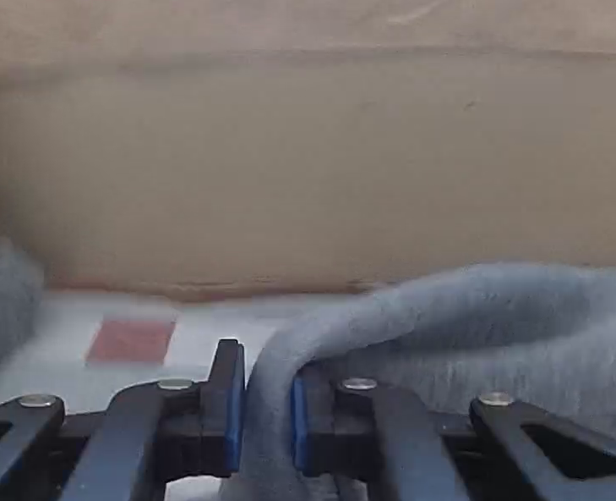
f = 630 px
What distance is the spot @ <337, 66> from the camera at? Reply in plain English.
51.4 centimetres, roughly.
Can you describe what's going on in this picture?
A dark gripper with blue pads on its fingertips is positioned around a fold of soft, grey-blue fabric. The fabric lies on a white surface with a red patch, and a plain tan panel rises behind it.
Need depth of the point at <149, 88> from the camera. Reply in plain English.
That's 52.2 centimetres.
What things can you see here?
I can see a black gripper with blue pads, a grey-blue cloth, a white surface with a red patch, and a tan panel behind them.
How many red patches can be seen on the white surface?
Just one.
